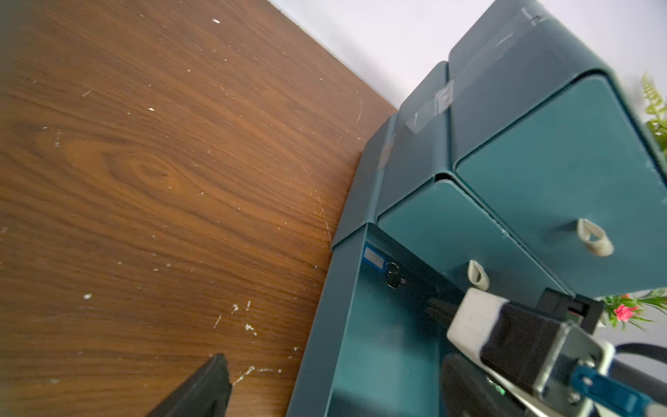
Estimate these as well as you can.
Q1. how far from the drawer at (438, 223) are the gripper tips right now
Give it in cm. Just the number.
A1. 13.3

